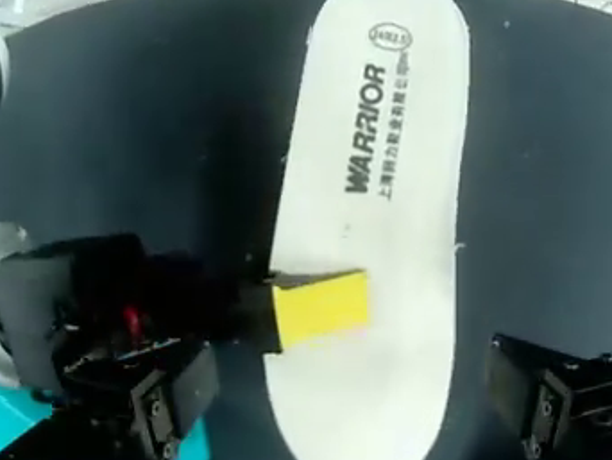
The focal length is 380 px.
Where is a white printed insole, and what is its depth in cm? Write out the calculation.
Pixel: (367, 201)
Edge pixels: (276, 226), (455, 236)
Apparent size = sqrt((455 - 276)^2 + (236 - 226)^2) = 179 px
True size ≈ 7.1 cm
Distance = focal length * true size / apparent size = 380 * 7.1 / 179 = 15.1 cm
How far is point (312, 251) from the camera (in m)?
0.149
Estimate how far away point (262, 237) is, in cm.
31.6
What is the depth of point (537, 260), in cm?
29.0
